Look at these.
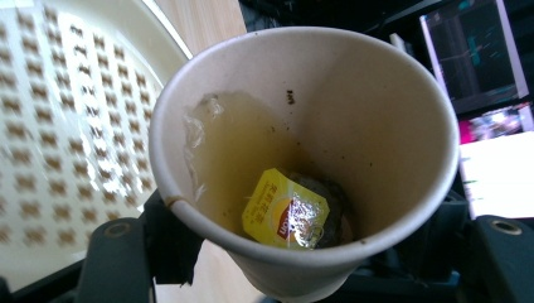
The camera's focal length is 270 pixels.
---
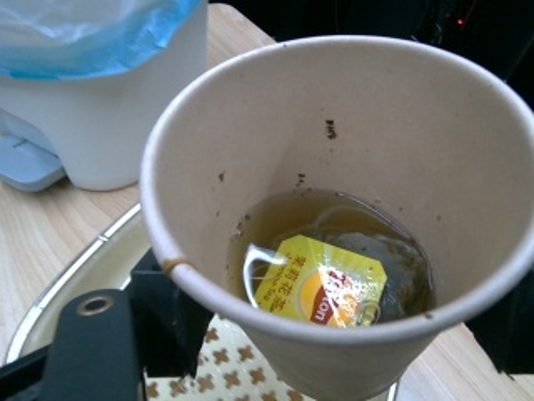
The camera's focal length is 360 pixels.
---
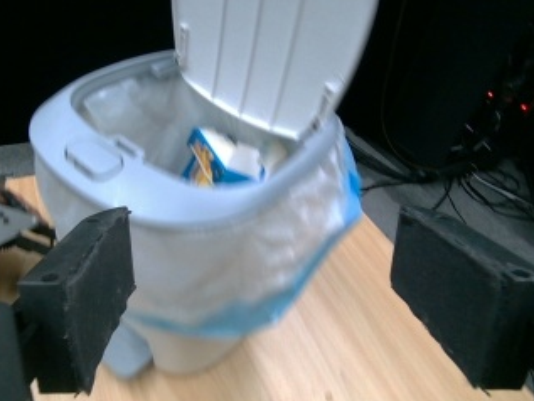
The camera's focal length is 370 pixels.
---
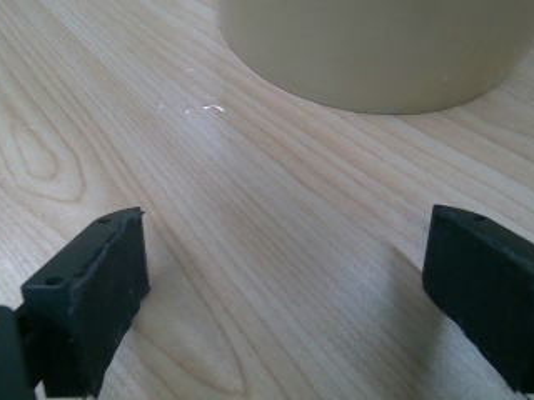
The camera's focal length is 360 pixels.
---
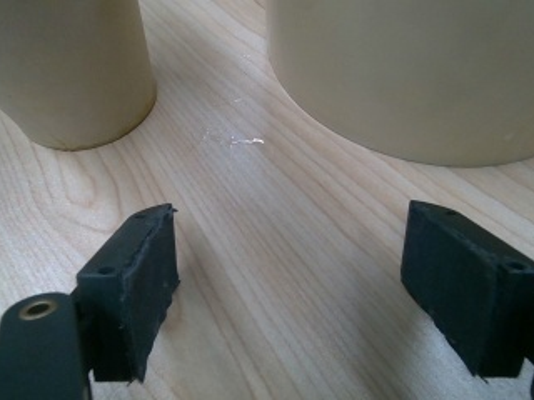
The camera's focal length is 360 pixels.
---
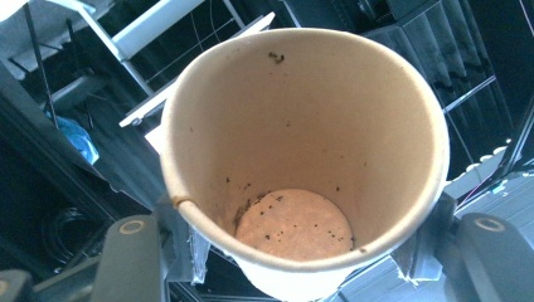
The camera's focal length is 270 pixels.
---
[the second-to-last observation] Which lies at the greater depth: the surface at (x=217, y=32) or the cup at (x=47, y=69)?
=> the surface at (x=217, y=32)
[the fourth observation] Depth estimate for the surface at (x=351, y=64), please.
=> about 117 mm
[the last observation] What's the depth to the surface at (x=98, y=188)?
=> about 1195 mm
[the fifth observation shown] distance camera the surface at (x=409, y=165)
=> about 126 mm
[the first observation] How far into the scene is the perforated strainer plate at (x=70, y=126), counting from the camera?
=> about 132 mm
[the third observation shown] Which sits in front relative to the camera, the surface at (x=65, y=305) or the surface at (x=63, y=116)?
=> the surface at (x=65, y=305)
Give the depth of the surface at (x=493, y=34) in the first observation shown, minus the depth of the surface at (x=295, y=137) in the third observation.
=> 1147 mm
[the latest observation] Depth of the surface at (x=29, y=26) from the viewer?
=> about 1391 mm
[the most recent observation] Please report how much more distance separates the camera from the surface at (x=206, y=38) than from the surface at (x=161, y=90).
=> about 460 mm
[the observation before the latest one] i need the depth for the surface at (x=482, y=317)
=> about 62 mm
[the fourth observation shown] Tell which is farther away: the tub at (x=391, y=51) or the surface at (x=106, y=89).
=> the surface at (x=106, y=89)
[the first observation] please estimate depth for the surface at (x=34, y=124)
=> about 121 mm
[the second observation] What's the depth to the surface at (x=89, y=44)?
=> about 231 mm
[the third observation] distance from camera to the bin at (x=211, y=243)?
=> about 202 mm
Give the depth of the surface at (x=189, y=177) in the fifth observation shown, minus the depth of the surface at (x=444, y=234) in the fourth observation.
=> 42 mm
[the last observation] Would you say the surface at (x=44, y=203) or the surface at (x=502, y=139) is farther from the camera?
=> the surface at (x=502, y=139)
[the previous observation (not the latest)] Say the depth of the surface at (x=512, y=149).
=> about 119 mm
